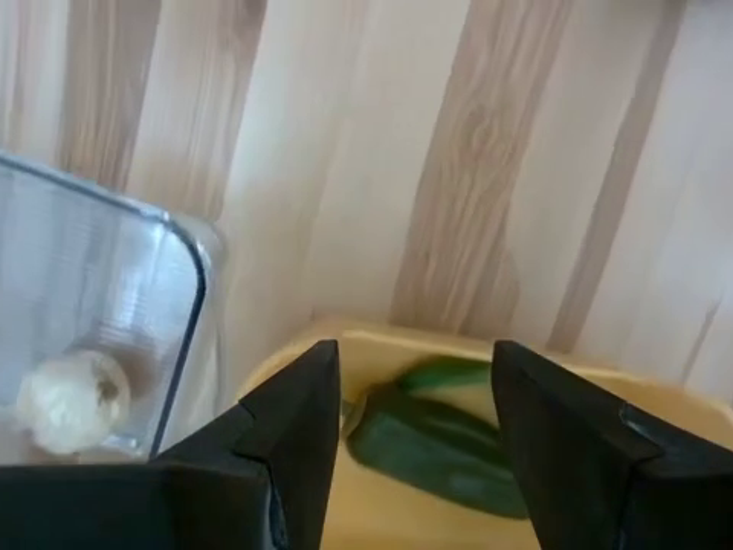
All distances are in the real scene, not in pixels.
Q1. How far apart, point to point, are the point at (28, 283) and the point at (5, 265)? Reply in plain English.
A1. 1.3 cm or so.

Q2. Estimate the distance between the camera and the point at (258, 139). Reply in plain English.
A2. 22.9 cm, roughly.

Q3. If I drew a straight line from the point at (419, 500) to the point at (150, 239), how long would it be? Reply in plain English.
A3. roughly 19.4 cm

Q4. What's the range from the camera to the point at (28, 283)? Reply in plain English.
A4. Around 23.2 cm.

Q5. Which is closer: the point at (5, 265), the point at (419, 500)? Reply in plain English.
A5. That would be the point at (5, 265).

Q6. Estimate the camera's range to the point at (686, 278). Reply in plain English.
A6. Maybe 26.0 cm.

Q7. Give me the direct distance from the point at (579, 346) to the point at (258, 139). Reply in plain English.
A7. I get 19.5 cm.

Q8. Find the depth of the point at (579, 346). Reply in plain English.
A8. About 26.2 cm from the camera.

